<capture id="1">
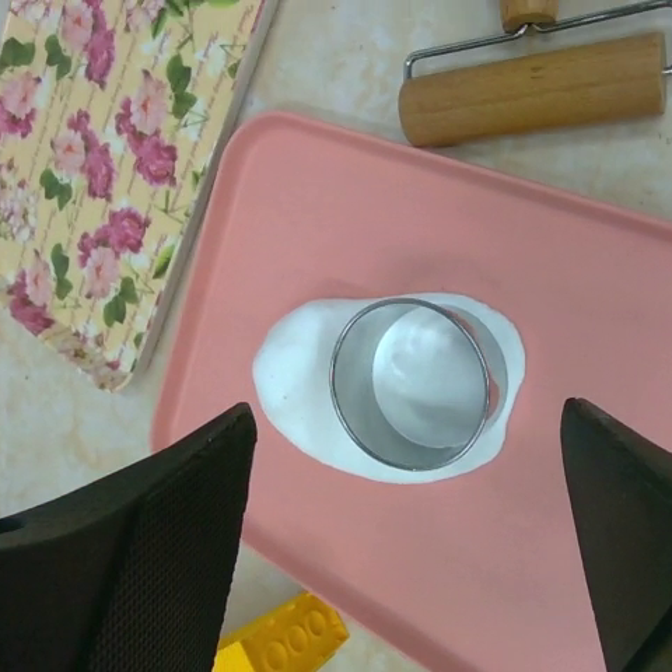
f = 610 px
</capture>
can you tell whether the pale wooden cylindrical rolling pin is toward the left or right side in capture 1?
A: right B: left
A
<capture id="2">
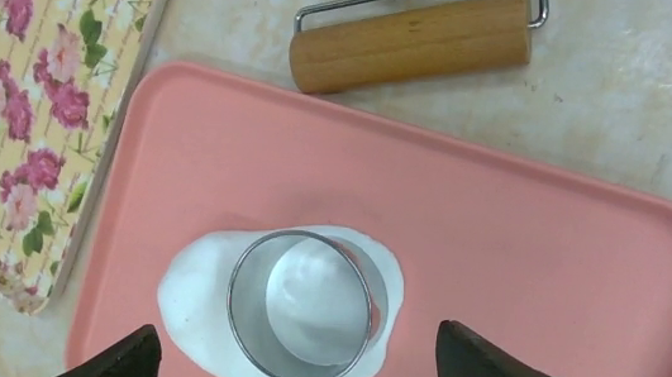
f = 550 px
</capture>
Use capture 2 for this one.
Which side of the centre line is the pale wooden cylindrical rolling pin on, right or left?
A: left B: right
B
